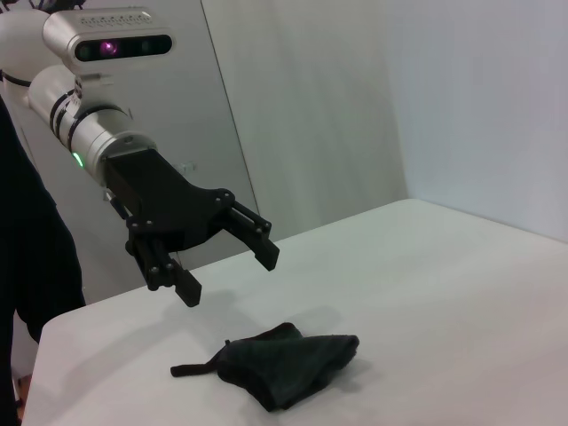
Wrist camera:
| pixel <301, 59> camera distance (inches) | 55.4 |
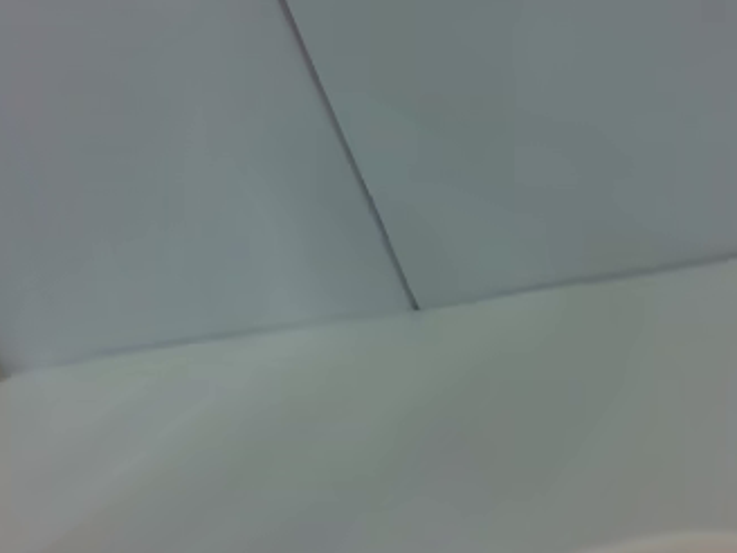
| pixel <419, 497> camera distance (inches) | 18.4 |
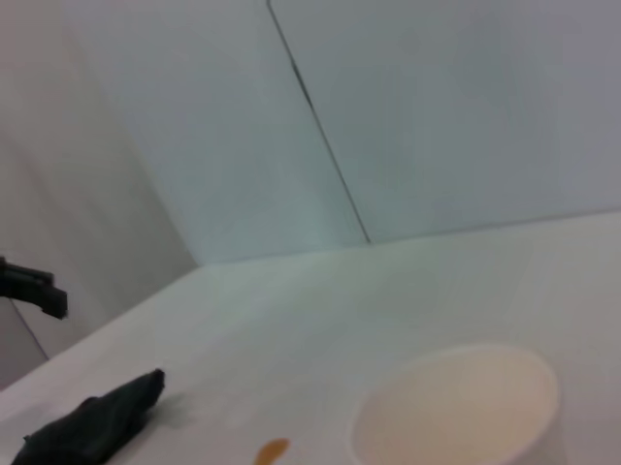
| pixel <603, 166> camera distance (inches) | 19.0 |
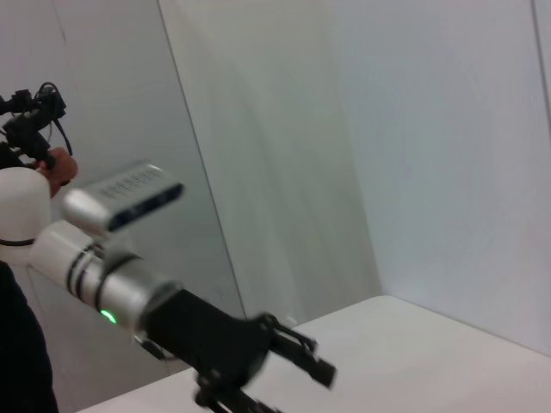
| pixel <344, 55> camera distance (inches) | 32.3 |
